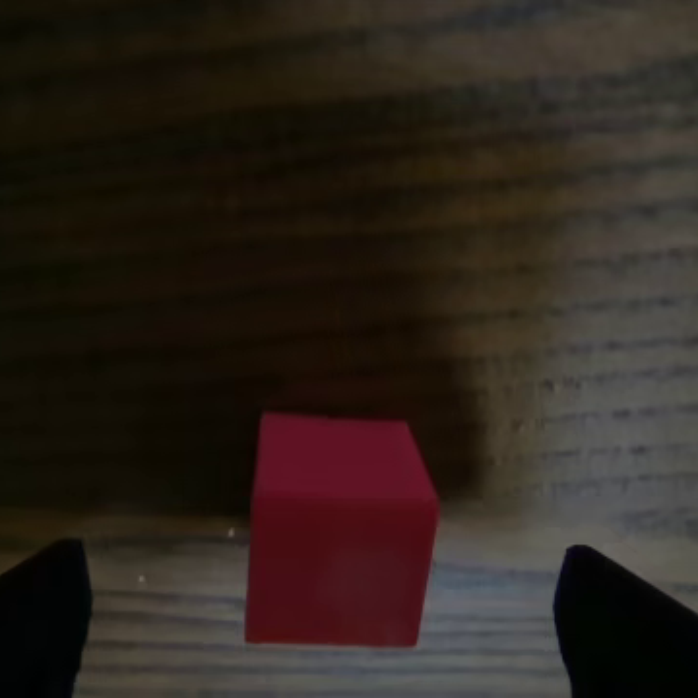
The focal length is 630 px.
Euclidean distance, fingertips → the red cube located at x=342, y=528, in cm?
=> 1.8 cm
